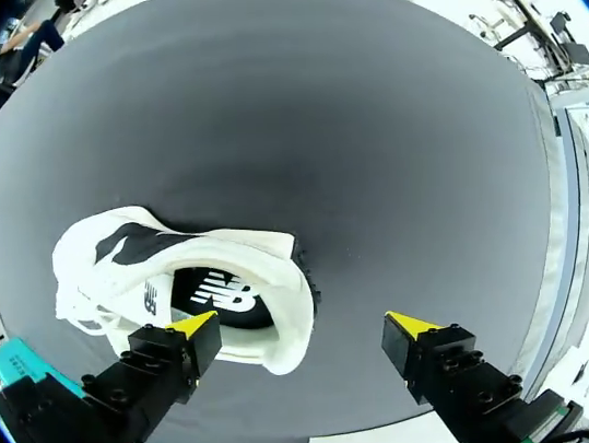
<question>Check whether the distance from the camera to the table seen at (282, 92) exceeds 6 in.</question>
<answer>yes</answer>
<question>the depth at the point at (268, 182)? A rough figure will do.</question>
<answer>21 cm</answer>
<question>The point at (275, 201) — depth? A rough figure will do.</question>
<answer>21 cm</answer>
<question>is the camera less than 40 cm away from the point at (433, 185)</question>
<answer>yes</answer>
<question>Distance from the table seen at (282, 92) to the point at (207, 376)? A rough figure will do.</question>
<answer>32 cm</answer>
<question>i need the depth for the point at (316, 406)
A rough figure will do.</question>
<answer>23 cm</answer>
